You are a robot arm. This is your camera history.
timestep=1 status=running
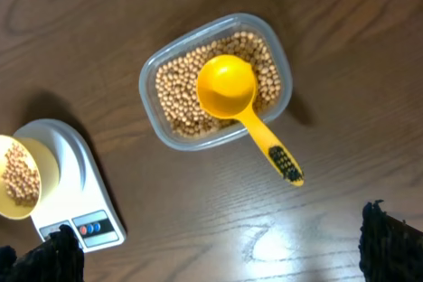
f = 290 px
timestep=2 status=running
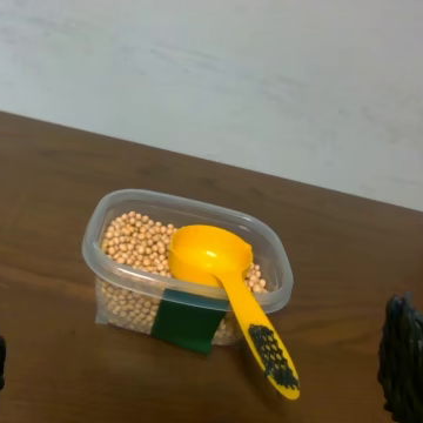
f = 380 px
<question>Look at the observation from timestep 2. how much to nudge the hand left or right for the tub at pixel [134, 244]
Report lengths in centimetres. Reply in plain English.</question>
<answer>The lateral shift required before the jaws line up with the tub at pixel [134, 244] is 4.2 cm to the left.</answer>
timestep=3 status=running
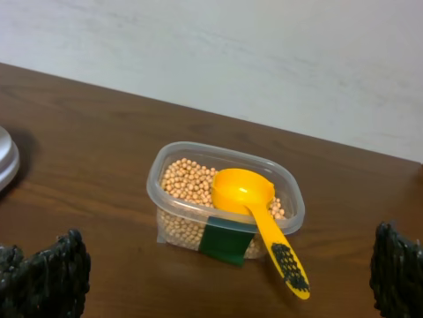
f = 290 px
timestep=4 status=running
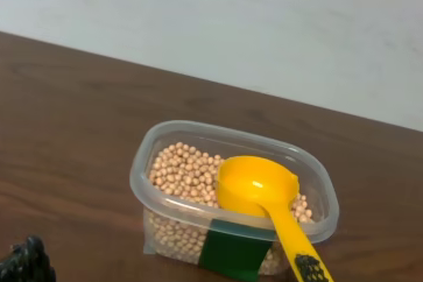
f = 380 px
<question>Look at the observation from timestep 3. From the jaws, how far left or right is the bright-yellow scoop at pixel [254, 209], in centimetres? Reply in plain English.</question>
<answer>With respect to the gripper tips, the lateral displacement of the bright-yellow scoop at pixel [254, 209] is 2.6 cm to the right.</answer>
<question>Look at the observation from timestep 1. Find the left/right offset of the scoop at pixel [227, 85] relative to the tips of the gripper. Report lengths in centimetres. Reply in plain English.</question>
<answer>The horizontal offset in the image from the tool tip to the scoop at pixel [227, 85] is 1.7 cm to the right.</answer>
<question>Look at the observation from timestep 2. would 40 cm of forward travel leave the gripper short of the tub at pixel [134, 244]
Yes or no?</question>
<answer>No</answer>
